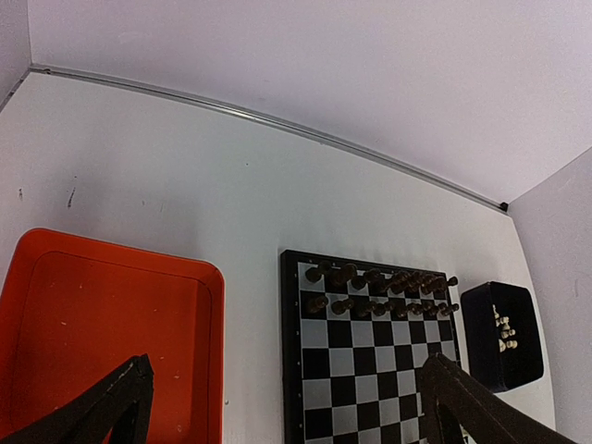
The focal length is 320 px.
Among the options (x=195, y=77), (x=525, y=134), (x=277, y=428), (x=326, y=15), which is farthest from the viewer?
(x=525, y=134)

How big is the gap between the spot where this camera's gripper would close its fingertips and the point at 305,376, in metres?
0.22

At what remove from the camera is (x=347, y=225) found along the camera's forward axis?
1.407ft

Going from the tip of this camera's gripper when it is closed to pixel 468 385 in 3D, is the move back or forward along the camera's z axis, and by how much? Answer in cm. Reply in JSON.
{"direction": "back", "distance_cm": 2.5}

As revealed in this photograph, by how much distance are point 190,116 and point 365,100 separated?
0.27 metres

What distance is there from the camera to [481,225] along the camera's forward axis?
0.62 m

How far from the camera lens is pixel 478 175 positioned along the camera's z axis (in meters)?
0.65

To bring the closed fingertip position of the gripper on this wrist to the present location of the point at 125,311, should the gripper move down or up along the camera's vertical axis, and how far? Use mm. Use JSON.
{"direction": "down", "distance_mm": 36}

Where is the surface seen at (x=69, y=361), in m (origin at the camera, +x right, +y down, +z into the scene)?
(-0.191, 0.128, 0.210)

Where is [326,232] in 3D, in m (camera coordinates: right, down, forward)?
(0.052, 0.023, 0.406)

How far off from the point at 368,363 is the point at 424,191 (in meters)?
0.36

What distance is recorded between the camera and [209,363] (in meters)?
0.26

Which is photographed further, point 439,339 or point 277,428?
point 439,339

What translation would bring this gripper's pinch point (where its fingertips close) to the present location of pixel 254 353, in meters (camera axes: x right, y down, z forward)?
(-0.032, 0.085, 0.198)

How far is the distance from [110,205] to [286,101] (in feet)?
1.01

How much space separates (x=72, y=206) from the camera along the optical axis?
0.28 meters

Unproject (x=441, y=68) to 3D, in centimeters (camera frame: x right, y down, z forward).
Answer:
(23.9, -22.6, 40.9)

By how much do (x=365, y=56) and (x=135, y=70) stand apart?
0.34 metres

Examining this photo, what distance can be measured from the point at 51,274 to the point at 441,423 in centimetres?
31.6

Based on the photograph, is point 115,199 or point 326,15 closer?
point 115,199

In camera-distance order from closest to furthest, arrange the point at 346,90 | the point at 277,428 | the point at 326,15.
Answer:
the point at 277,428, the point at 326,15, the point at 346,90

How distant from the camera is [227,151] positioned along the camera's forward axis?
403 mm

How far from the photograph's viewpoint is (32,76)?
1.048ft

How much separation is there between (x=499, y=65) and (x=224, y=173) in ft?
1.51

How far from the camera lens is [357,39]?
37.6 cm

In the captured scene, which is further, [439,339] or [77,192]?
[439,339]

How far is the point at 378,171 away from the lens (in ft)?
1.71
